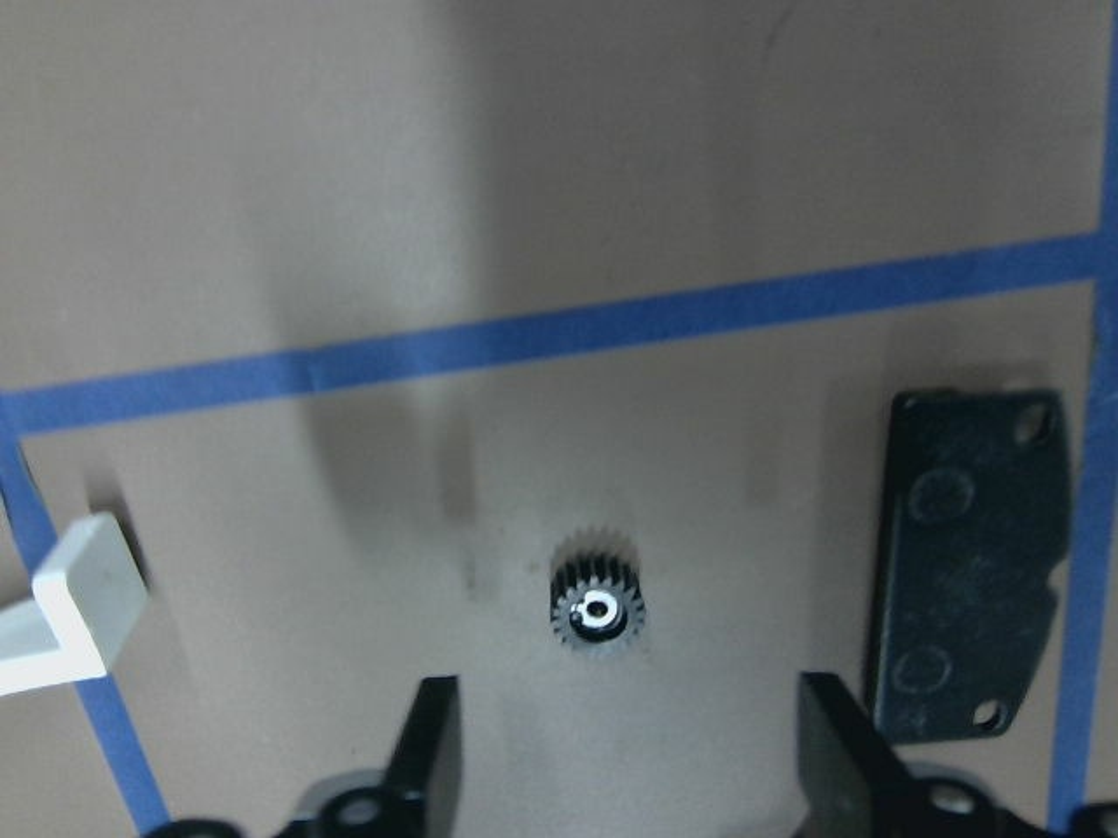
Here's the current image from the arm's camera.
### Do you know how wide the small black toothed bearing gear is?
0.02 meters

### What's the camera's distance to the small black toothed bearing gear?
0.18 meters

